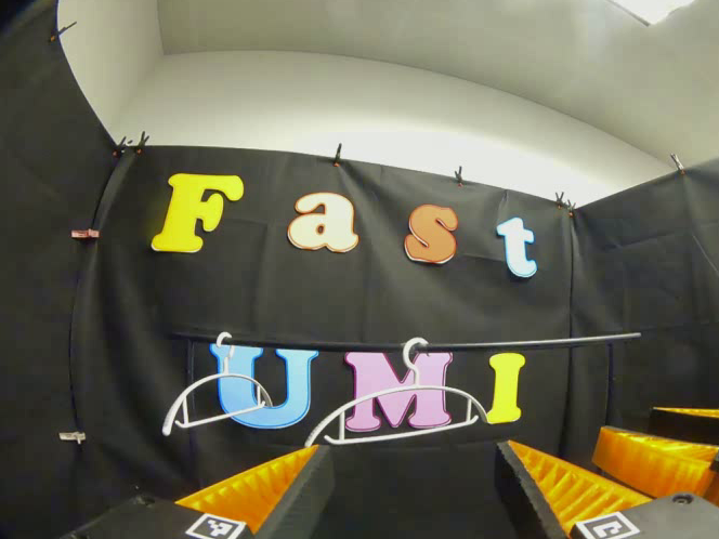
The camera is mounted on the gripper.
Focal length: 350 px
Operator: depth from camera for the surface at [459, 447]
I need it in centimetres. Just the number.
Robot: 97.2
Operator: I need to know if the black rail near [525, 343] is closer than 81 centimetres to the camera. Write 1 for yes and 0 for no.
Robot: 1
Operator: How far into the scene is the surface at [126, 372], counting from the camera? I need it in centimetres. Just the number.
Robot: 87.5
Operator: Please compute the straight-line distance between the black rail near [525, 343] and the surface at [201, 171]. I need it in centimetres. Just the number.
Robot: 120.2
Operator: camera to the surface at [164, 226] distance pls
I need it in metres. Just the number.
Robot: 1.045
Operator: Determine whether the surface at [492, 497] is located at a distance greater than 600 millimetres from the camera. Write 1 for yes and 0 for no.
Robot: 1
